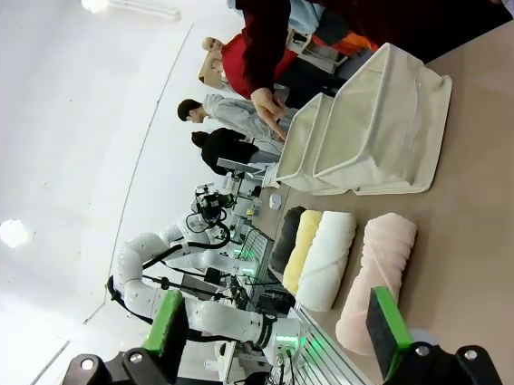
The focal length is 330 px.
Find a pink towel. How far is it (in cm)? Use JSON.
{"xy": [379, 274], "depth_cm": 46.3}
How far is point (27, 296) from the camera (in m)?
3.797
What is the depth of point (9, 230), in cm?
280.3
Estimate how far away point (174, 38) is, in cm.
456.5
